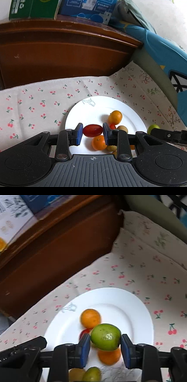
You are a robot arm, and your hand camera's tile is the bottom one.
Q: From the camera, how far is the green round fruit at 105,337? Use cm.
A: 14 cm
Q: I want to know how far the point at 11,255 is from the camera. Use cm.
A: 34 cm
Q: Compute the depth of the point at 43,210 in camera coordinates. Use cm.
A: 48 cm
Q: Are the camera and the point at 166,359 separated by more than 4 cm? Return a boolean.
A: true
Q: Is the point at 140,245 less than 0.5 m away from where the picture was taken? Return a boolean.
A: true
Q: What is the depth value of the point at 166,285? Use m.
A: 0.25 m
